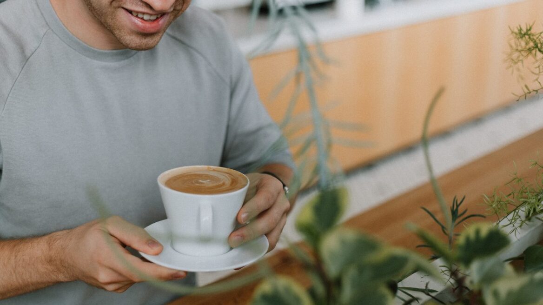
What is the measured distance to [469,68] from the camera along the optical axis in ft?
10.7

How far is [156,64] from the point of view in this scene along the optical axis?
1.12 m

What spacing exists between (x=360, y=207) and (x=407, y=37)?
110 cm

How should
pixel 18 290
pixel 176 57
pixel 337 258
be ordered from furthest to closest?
pixel 176 57 → pixel 18 290 → pixel 337 258

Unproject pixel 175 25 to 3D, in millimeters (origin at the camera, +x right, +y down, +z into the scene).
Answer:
(-210, -279, 1188)

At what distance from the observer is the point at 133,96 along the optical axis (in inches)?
42.5

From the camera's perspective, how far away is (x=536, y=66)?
2.39ft

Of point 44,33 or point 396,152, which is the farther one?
point 396,152

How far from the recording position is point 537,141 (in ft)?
2.76

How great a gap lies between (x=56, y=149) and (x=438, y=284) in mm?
710

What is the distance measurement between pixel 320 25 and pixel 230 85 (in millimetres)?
1681

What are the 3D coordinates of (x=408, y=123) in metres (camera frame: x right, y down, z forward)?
(0.84, -0.18, 3.32)

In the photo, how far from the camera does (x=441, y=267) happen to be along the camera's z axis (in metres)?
0.63

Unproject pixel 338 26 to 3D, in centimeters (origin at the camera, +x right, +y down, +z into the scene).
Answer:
(35, -66, 285)

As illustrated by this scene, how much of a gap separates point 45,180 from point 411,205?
67cm

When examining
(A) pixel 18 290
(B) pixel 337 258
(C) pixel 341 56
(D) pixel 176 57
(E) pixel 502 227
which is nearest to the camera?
(B) pixel 337 258

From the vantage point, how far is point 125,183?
1.06m

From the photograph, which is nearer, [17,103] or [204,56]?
[17,103]

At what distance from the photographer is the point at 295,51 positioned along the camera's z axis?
1.01 feet

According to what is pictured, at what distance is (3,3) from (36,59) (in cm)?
12

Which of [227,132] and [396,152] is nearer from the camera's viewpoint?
[227,132]

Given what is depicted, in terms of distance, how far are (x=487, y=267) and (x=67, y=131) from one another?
33.1 inches

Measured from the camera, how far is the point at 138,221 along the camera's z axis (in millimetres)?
1085
